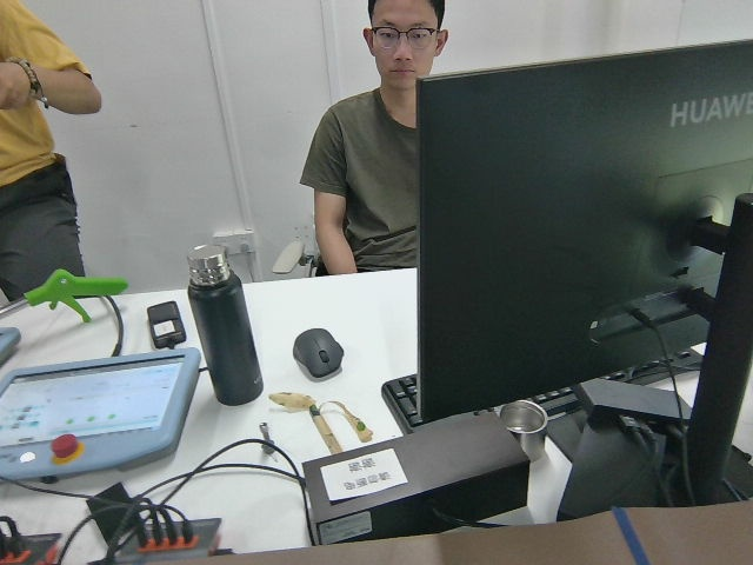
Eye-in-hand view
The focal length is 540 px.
<question>When the cup is spotted after the dark bottle at (215, 291) during a straight side-to-side glance across the photo, toward which side, right or left, is the glance moving?</question>
<answer>right</answer>
<question>If this image were projected onto a see-through screen, is the cup on the left or right for viewers on the projector's side?</question>
<answer>right</answer>
<question>Which of the black monitor or the dark bottle at (215, 291) would come nearer the other if slid rightward in the camera's view?</question>
<answer>the dark bottle</answer>
